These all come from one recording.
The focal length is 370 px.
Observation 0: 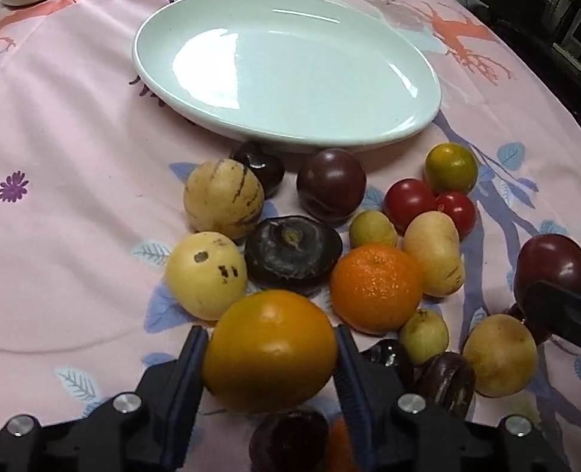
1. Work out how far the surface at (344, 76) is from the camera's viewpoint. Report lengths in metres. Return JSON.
{"answer_m": 0.303}
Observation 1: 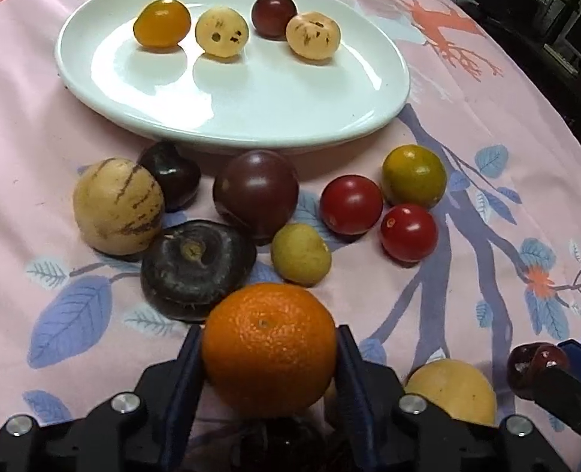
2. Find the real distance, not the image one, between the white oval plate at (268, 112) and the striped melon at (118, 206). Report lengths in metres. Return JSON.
{"answer_m": 0.125}
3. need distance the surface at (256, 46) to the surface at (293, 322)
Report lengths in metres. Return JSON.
{"answer_m": 0.239}
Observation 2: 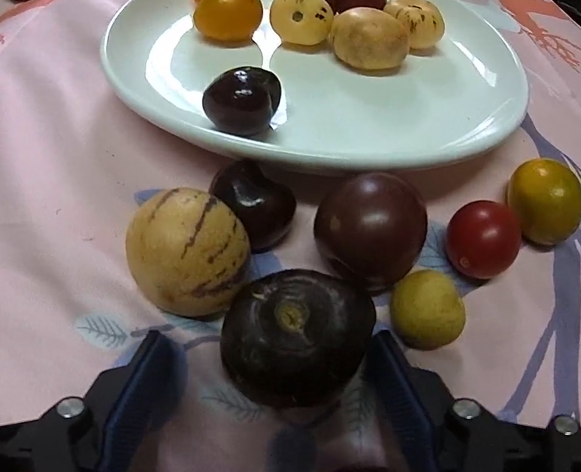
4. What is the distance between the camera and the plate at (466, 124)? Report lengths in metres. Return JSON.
{"answer_m": 0.175}
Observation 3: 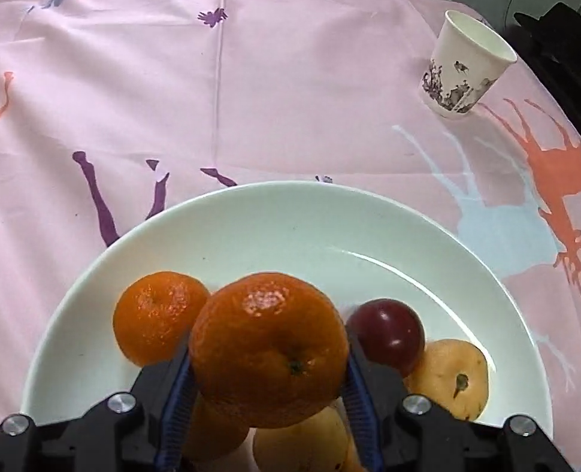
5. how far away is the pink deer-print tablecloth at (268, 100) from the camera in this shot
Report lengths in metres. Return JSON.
{"answer_m": 0.270}
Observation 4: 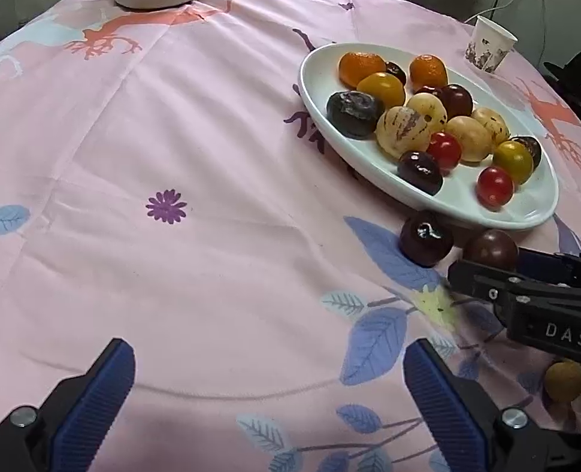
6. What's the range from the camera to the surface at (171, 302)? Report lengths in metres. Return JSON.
{"answer_m": 0.175}
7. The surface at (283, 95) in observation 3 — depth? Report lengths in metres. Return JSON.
{"answer_m": 0.275}
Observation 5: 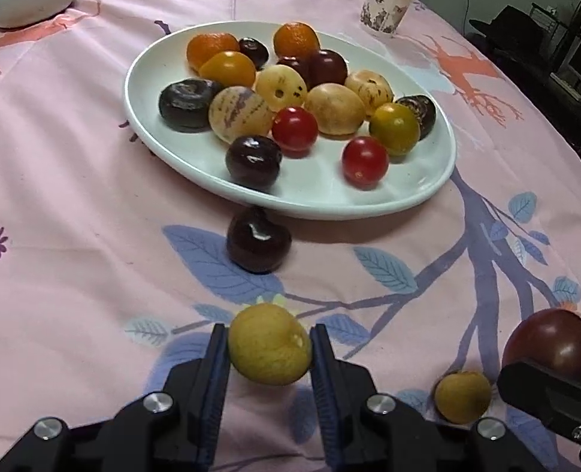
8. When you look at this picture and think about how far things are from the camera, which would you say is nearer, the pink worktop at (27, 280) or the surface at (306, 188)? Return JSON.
{"answer": "pink worktop at (27, 280)"}
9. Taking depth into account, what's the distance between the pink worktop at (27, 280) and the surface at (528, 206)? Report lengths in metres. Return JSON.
{"answer_m": 0.385}
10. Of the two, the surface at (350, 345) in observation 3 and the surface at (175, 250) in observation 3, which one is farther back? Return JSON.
{"answer": "surface at (175, 250) in observation 3"}
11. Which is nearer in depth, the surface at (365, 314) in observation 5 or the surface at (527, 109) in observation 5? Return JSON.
{"answer": "surface at (365, 314) in observation 5"}
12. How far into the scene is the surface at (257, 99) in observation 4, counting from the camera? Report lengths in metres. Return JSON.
{"answer_m": 0.301}
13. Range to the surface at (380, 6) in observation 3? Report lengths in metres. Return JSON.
{"answer_m": 0.391}
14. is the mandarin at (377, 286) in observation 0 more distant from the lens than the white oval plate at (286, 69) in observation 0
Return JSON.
{"answer": false}
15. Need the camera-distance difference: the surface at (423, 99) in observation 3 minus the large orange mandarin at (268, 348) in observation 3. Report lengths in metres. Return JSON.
{"answer_m": 0.214}
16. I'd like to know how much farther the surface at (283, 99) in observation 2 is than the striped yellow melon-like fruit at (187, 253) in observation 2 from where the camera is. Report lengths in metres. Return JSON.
{"answer_m": 0.081}
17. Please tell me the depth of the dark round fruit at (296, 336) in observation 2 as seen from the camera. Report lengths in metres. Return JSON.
{"answer_m": 0.101}
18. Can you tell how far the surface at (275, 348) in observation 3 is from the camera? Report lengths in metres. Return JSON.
{"answer_m": 0.090}
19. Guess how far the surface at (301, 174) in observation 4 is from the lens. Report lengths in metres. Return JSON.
{"answer_m": 0.252}
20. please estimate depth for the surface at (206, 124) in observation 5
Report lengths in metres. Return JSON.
{"answer_m": 0.241}
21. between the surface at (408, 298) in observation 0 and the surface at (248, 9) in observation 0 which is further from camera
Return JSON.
{"answer": "surface at (248, 9) in observation 0"}
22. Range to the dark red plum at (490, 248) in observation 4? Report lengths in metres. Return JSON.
{"answer_m": 0.200}
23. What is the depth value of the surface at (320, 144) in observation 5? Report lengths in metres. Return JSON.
{"answer_m": 0.264}
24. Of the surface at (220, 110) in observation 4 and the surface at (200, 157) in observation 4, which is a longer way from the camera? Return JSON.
{"answer": "surface at (220, 110) in observation 4"}
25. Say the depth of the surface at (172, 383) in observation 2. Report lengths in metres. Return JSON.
{"answer_m": 0.111}
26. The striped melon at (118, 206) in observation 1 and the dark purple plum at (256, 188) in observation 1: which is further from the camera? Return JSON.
{"answer": "dark purple plum"}
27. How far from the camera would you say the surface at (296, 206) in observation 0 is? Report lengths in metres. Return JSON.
{"answer_m": 0.218}
